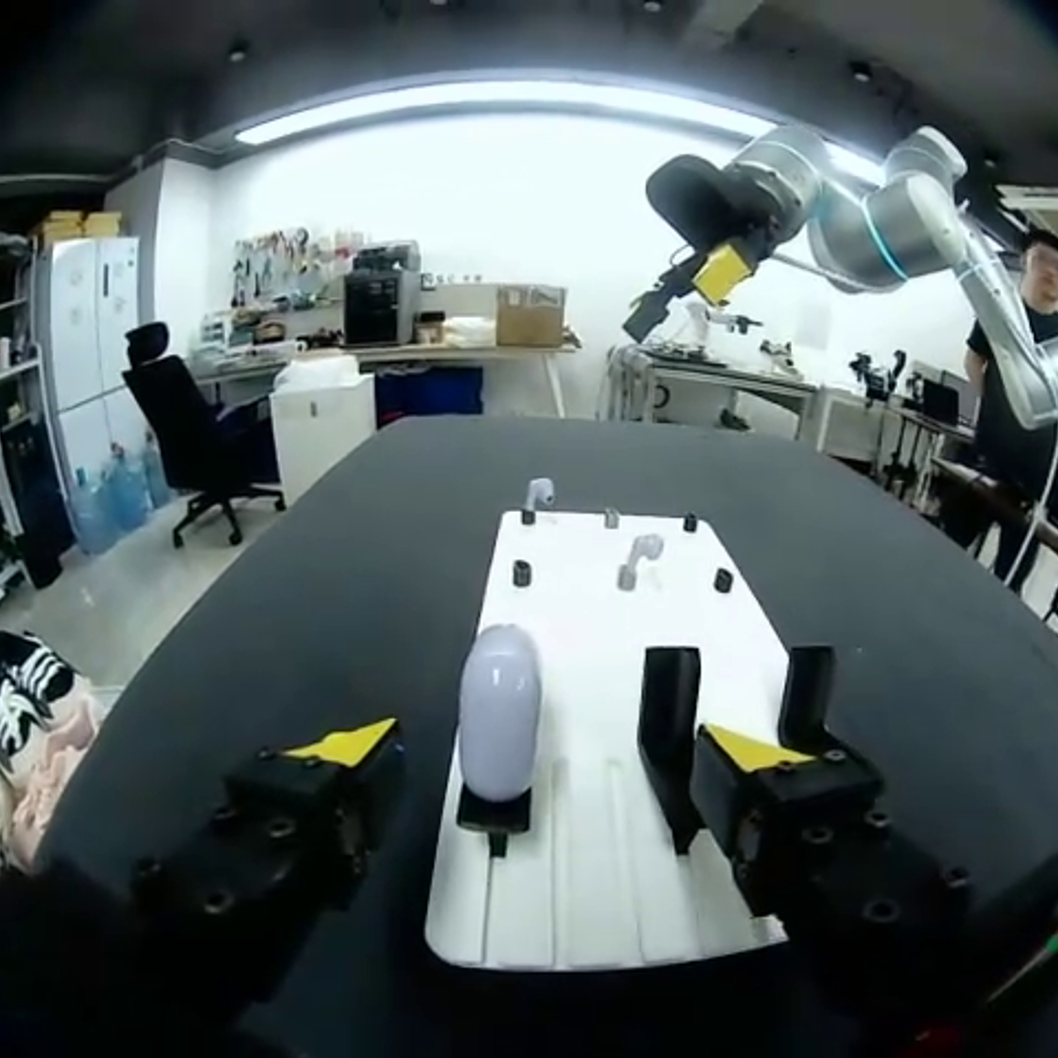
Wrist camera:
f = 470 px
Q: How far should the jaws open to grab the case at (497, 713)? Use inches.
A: 0.9 in
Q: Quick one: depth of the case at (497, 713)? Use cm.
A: 11.8 cm
